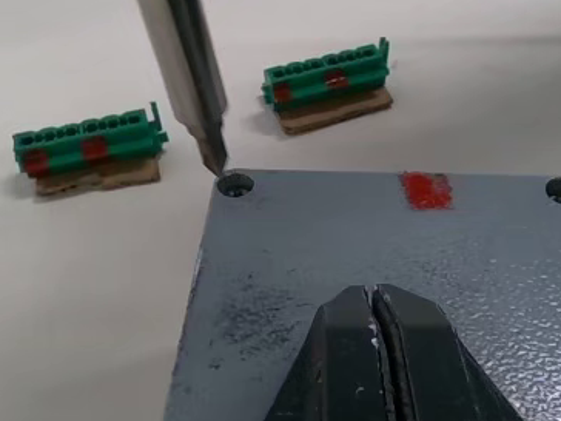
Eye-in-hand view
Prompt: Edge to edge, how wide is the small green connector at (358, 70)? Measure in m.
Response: 0.015

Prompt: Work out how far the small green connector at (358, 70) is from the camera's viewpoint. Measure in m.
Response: 0.219

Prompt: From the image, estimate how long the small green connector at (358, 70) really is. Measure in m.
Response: 0.048

